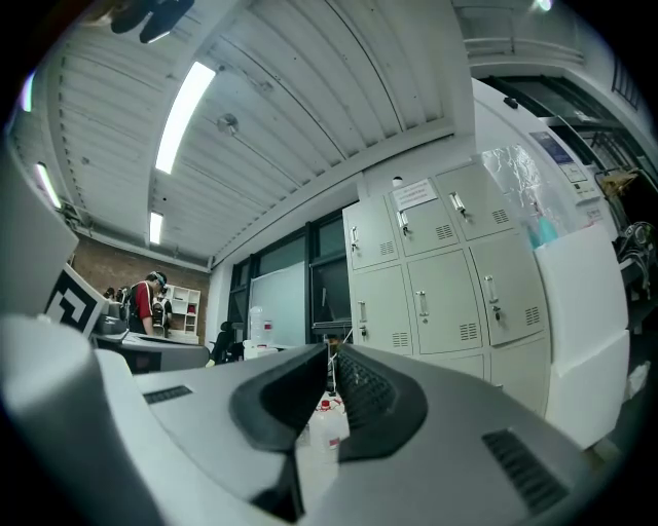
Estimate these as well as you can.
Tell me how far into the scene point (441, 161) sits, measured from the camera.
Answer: 113.2 centimeters
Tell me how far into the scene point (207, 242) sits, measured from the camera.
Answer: 302.3 centimeters
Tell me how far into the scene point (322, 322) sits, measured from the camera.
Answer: 186.4 centimeters
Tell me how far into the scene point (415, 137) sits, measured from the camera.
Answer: 124.5 centimeters
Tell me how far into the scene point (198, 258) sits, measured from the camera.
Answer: 358.5 centimeters
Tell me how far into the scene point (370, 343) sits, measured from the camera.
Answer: 69.2 centimeters
